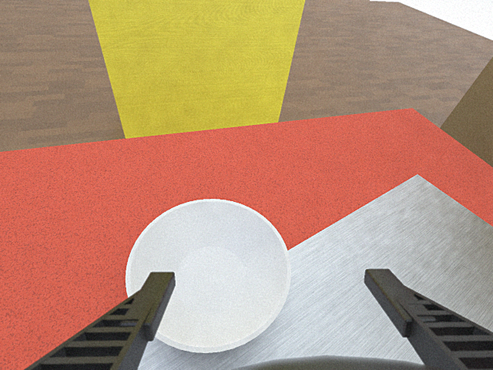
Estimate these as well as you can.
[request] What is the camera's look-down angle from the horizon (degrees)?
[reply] 46°
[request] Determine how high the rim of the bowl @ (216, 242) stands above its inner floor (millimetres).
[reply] 25 mm
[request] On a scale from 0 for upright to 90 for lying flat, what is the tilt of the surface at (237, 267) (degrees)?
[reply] 90°
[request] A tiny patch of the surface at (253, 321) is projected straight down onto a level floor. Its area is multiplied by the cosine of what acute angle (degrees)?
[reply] 47°
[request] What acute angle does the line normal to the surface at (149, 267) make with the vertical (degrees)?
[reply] 44°
